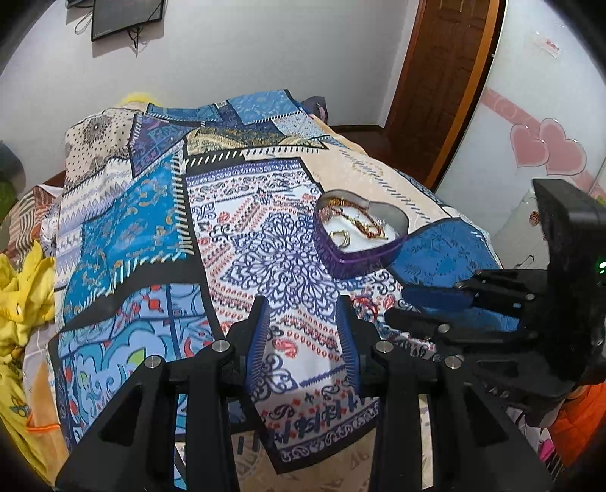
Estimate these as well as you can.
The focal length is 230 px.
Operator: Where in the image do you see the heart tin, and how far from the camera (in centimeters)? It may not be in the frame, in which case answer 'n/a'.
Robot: column 359, row 242, 21.6 cm
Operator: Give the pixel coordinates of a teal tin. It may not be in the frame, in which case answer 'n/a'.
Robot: n/a
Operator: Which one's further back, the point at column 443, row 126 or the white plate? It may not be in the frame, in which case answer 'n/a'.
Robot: n/a
